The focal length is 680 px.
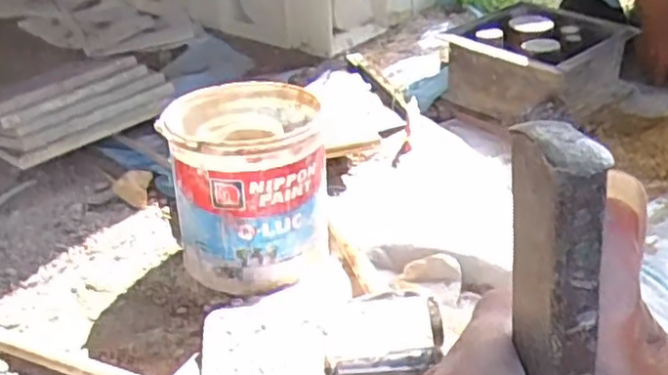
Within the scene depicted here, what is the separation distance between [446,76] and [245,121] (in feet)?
1.69

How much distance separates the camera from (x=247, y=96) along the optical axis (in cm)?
81.3

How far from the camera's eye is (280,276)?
30.24 inches

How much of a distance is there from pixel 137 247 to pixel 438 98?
22.61 inches

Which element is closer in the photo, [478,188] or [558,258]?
[558,258]

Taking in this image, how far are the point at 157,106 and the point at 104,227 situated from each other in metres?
0.23

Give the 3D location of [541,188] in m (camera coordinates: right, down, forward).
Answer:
(0.035, 0.000, 0.115)

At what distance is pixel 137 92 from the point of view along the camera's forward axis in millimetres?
1019

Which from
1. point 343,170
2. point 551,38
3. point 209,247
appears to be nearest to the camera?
point 209,247

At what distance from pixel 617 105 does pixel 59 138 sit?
3.011ft

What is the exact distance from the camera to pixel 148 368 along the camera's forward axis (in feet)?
2.28

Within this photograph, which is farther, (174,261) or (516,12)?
(516,12)

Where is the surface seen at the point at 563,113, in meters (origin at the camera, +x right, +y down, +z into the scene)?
(0.348, -0.112, 1.041)

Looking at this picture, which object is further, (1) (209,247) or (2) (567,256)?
(1) (209,247)

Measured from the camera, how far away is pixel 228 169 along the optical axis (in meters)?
0.69

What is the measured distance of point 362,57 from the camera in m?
1.27

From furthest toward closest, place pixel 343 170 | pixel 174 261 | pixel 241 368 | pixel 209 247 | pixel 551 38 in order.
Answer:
pixel 551 38
pixel 343 170
pixel 174 261
pixel 209 247
pixel 241 368

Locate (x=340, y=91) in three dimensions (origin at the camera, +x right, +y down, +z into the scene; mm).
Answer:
(11, -170, 1209)

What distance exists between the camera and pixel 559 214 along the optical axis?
112mm

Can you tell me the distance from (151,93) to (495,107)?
54.5 centimetres

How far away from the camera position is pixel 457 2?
1.66m

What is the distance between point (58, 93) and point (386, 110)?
1.782 ft

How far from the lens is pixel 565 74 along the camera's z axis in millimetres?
1083
